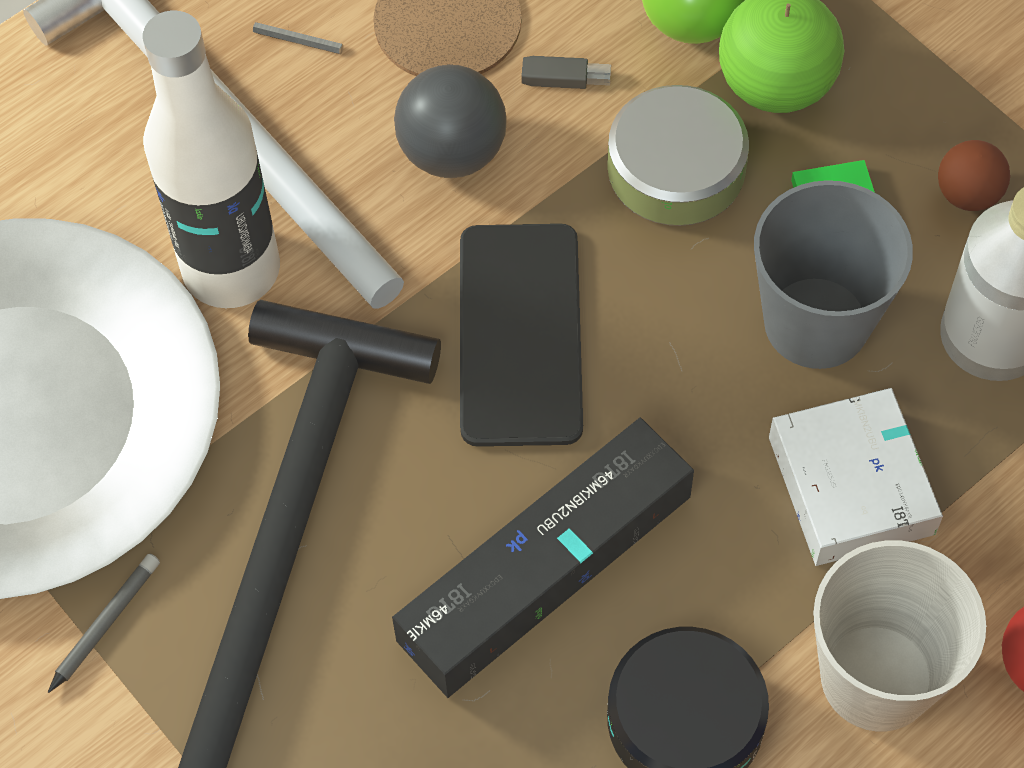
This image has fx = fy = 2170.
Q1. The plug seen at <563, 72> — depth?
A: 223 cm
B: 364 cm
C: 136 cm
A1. C

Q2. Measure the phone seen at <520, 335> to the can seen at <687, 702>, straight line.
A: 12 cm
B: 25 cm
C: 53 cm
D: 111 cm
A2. B

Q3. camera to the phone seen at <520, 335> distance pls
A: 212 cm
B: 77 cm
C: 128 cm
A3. C

